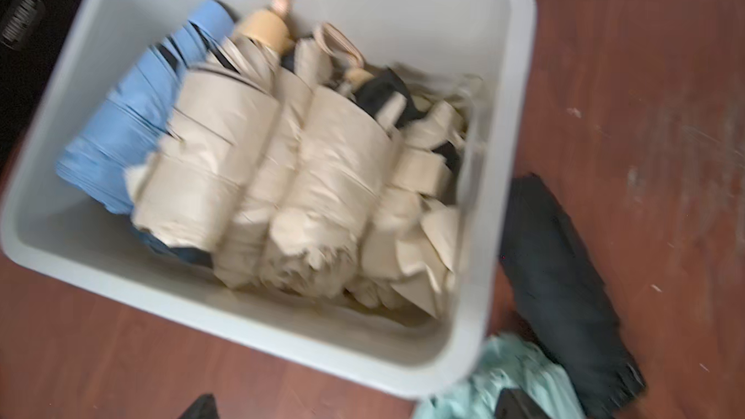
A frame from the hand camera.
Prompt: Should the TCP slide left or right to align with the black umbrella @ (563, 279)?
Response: Right!

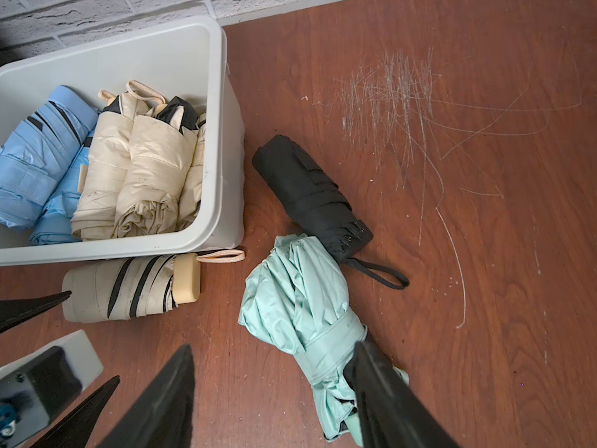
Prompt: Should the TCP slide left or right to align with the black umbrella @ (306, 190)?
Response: Right!

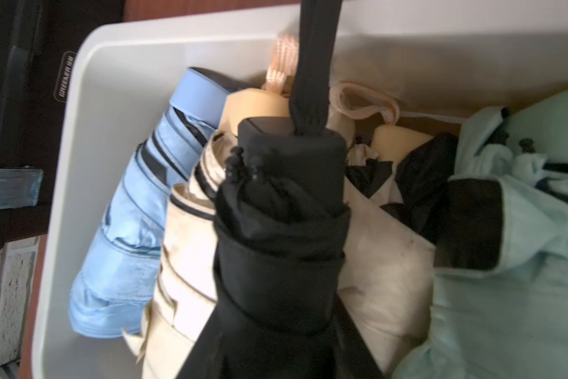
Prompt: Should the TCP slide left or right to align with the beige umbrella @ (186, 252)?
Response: Left!

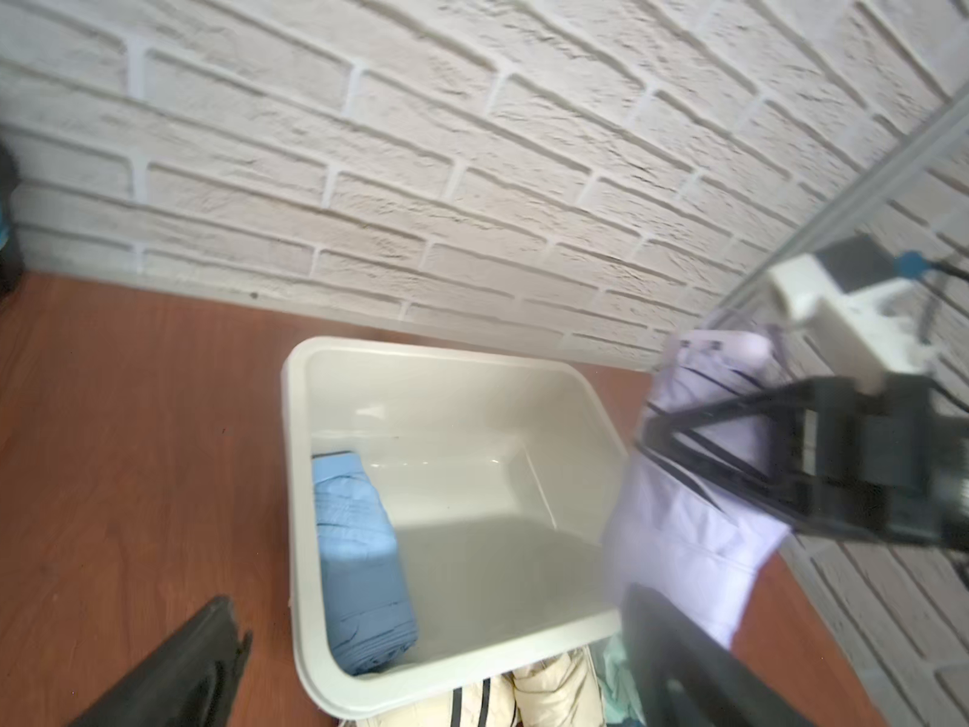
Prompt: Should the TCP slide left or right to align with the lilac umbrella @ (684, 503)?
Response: Right!

